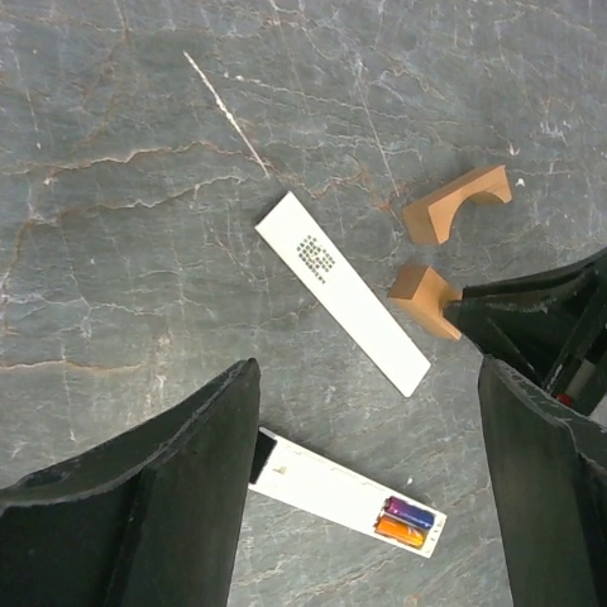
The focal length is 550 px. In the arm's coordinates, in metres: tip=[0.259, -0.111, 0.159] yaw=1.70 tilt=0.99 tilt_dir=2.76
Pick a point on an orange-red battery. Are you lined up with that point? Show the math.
Orange-red battery: pixel (393, 530)
Where the gripper would land, going straight down: (187, 330)
Gap right in the image ≈ 0.118 m
Gap up in the image ≈ -0.129 m
Image right, in the arm's axes = (cos(yaw), sin(yaw)) = (cos(1.70), sin(1.70)) = (-0.129, 0.992)
Image up, in the arm's axes = (-sin(yaw), cos(yaw)) = (-0.992, -0.129)
Move = gap right × image right + gap up × image up = 0.118 × (-0.129, 0.992) + (-0.129) × (-0.992, -0.129) = (0.113, 0.134) m
Target = tip + move = (0.259, -0.111) + (0.113, 0.134) = (0.372, 0.023) m
Distance to move = √(0.113² + 0.134²) = 0.175 m
Lined up (within 0.02 m)? 0.175 ≥ 0.02, so no
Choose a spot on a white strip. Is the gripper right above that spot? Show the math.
White strip: pixel (288, 228)
Where the gripper would land, going straight down: (187, 330)
Gap right in the image ≈ 0.054 m
Gap up in the image ≈ 0.052 m
Image right, in the arm's axes = (cos(yaw), sin(yaw)) = (cos(1.70), sin(1.70)) = (-0.129, 0.992)
Image up, in the arm's axes = (-sin(yaw), cos(yaw)) = (-0.992, -0.129)
Move = gap right × image right + gap up × image up = 0.054 × (-0.129, 0.992) + 0.052 × (-0.992, -0.129) = (-0.059, 0.047) m
Target = tip + move = (0.259, -0.111) + (-0.059, 0.047) = (0.200, -0.064) m
Distance to move = √((-0.059)² + 0.047²) = 0.075 m
Lined up (within 0.02 m)? 0.075 ≥ 0.02, so no
